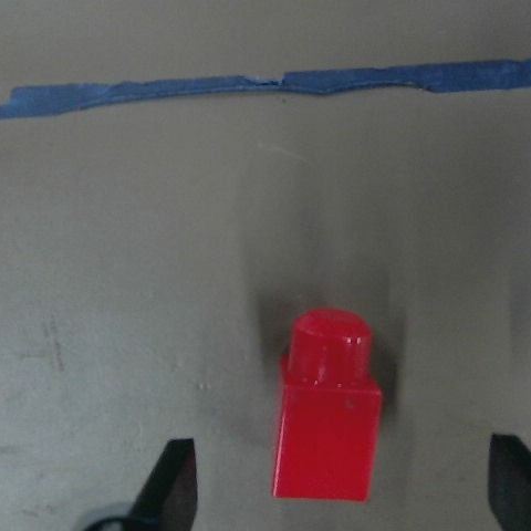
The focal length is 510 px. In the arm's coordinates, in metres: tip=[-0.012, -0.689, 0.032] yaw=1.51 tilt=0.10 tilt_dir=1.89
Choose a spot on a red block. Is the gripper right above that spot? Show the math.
Red block: at (330, 412)
Spot straight below the gripper: (339, 451)
Error right in the picture ~ -0.003 m
Error up in the picture ~ 0.014 m
Picture right, in the arm's axes = (cos(yaw), sin(yaw)) = (cos(1.51), sin(1.51)) = (0.061, 0.998)
Picture up, in the arm's axes = (-sin(yaw), cos(yaw)) = (-0.998, 0.061)
Move = error right * picture right + error up * picture up = -0.003 * (0.061, 0.998) + 0.014 * (-0.998, 0.061) = (-0.014, -0.002) m
Target = tip + move = (-0.012, -0.689) + (-0.014, -0.002) = (-0.026, -0.691) m
Length of the move = sqrt((-0.014)**2 + (-0.002)**2) = 0.014 m
Lined up (within 0.02 m)? 0.014 < 0.02, so yes
